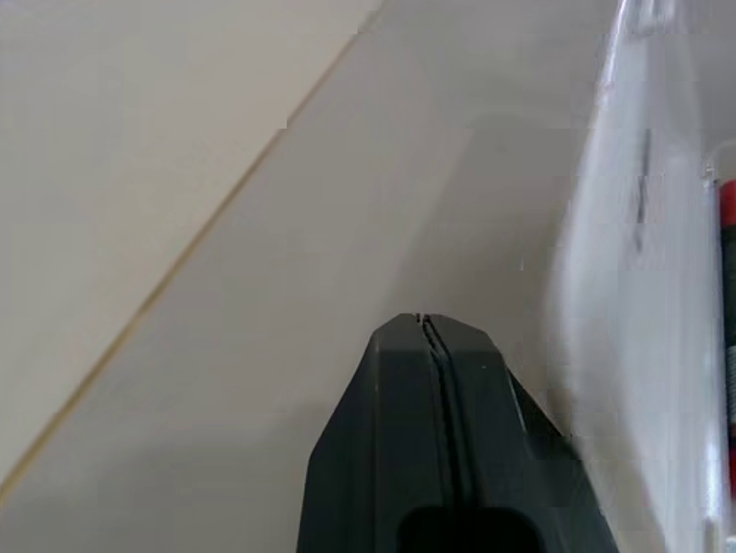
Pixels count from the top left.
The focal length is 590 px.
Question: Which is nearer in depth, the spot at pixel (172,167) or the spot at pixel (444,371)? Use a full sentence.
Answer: Between the spot at pixel (172,167) and the spot at pixel (444,371), the one that comes first in depth is the spot at pixel (444,371).

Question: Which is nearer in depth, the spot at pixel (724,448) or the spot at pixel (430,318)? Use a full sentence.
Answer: Between the spot at pixel (724,448) and the spot at pixel (430,318), the one that comes first in depth is the spot at pixel (430,318).

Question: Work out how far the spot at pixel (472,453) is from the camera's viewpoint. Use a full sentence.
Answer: The depth of the spot at pixel (472,453) is 6.0 cm.

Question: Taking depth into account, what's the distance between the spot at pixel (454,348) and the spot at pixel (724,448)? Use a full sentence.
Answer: The spot at pixel (724,448) lies at a distance from the spot at pixel (454,348) of about 9.5 cm.

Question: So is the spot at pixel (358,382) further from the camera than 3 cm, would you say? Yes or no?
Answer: yes

